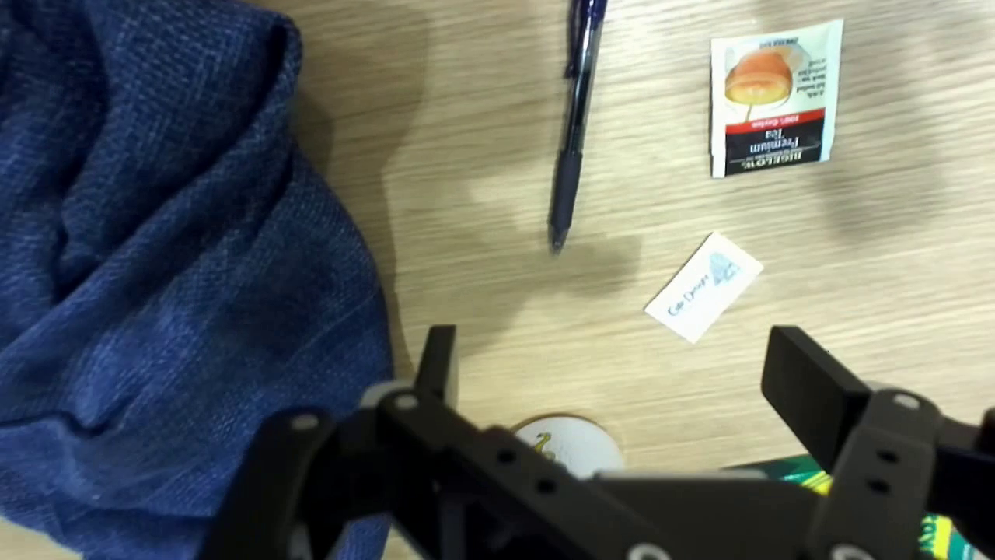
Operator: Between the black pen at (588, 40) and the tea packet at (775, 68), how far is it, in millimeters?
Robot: 86 millimeters
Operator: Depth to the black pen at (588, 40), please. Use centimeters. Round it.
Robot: 25 centimeters
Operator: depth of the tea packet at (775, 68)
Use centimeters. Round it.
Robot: 26 centimeters
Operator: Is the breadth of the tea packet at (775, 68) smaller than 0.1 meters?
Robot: Yes
